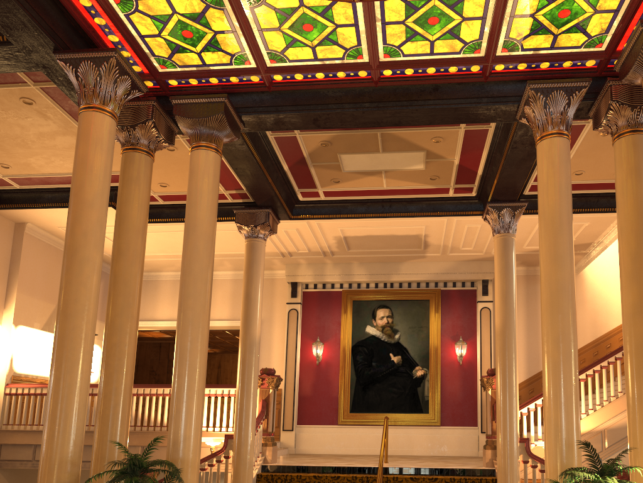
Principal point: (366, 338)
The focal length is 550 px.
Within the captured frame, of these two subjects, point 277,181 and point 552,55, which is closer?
point 552,55

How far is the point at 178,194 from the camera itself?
31.2 ft

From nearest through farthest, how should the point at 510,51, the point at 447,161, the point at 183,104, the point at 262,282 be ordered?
1. the point at 510,51
2. the point at 183,104
3. the point at 447,161
4. the point at 262,282

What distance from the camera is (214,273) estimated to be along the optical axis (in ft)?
48.6

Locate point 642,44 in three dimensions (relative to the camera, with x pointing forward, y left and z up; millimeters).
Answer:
(4972, -2496, 2673)

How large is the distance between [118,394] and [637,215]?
5768 mm

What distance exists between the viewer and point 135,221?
619cm

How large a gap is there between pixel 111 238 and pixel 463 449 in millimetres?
9572

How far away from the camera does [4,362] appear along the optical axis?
35.6ft

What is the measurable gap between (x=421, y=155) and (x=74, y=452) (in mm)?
5949

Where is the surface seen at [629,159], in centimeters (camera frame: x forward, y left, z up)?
(578, -278, 190)

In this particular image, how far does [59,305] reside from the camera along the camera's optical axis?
5.18 metres

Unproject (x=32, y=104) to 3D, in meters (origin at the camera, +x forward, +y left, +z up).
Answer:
(6.90, 4.24, 2.96)

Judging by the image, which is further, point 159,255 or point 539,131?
point 159,255

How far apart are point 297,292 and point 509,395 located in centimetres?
722

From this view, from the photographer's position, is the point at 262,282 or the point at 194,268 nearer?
the point at 194,268

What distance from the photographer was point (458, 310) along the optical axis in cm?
1385

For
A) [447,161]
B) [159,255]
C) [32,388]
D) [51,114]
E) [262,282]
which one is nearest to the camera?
[51,114]

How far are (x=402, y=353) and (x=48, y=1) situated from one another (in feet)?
33.4

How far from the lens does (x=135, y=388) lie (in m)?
10.5

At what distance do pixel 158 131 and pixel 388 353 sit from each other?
8.53 metres

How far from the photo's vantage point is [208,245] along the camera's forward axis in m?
6.11

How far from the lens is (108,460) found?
5.76 m
